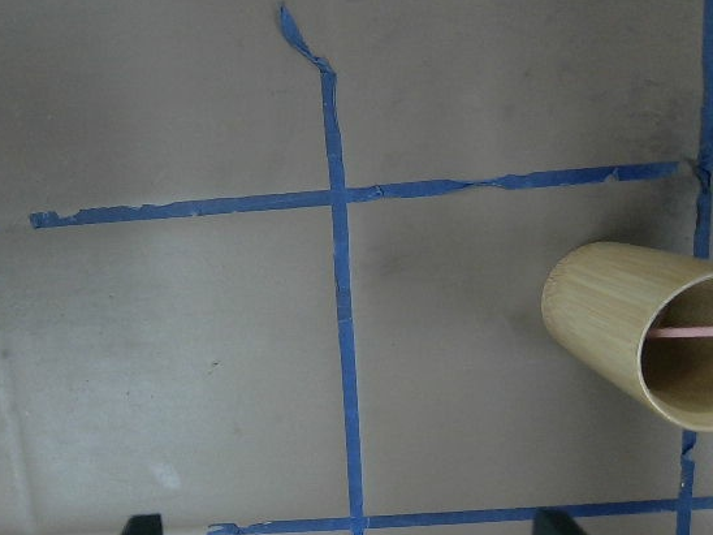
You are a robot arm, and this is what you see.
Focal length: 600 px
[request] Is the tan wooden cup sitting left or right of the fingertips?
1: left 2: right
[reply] 2
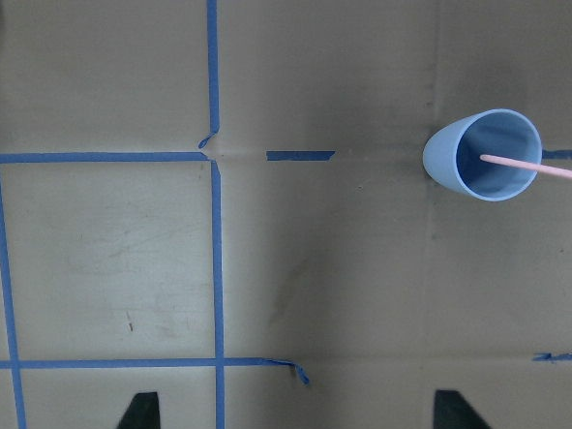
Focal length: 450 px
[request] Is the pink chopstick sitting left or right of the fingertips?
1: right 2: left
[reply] 1
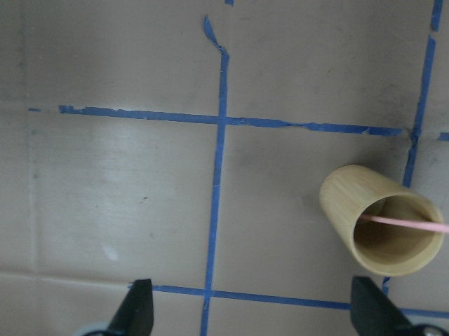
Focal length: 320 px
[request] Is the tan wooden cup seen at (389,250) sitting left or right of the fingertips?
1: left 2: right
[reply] 2
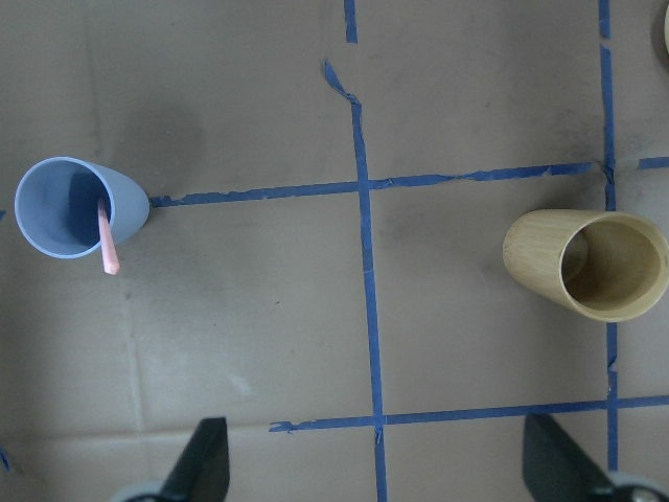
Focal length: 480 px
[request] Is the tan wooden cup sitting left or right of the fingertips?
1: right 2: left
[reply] 1
